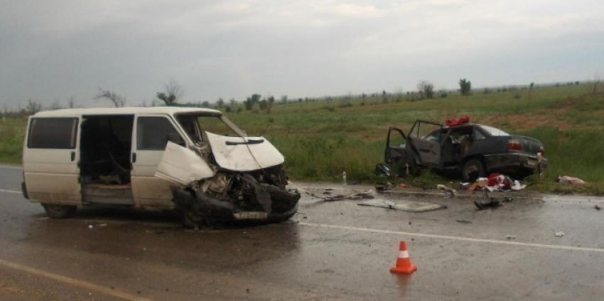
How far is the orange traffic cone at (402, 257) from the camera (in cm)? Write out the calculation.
Endpoints: (403, 240), (403, 274)
Physical size ~ 37.2 cm
Size in pixels = 274 - 240 = 34 px
Focal length ~ 580 px
Distance = focal length * physical size / size in pixels = 580 * 37.2 / 34 = 634.6 cm
